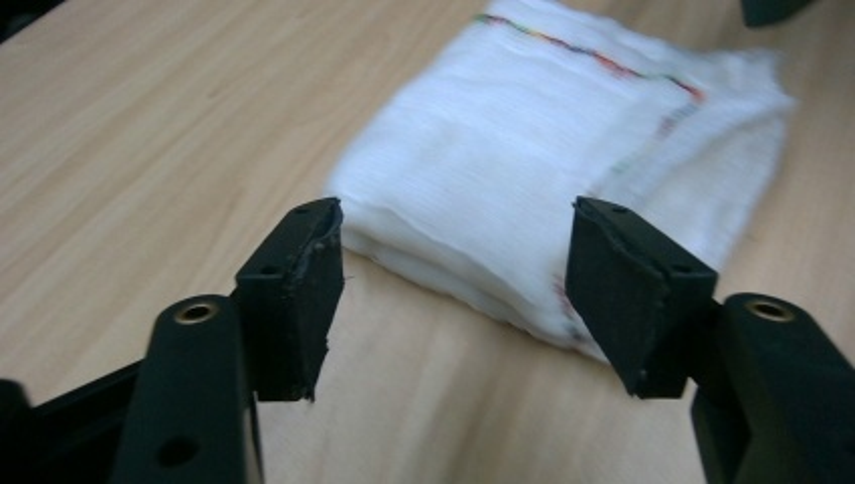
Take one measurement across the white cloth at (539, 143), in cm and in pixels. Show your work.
Actual span: about 13.1 cm
Edges: (410, 85), (739, 234)
Apparent span = sqrt((739 - 410)^2 + (234 - 85)^2) = 361 px
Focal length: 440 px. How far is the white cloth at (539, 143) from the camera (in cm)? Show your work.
Distance = focal length * actual span / apparent span = 440 * 13.1 / 361 = 16.0 cm
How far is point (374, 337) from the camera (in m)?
0.155
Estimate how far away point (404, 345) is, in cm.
15.3
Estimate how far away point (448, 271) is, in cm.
14.9
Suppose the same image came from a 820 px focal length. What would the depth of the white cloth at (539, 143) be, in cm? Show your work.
Distance = focal length * actual span / apparent span = 820 * 13.1 / 361 = 29.8 cm
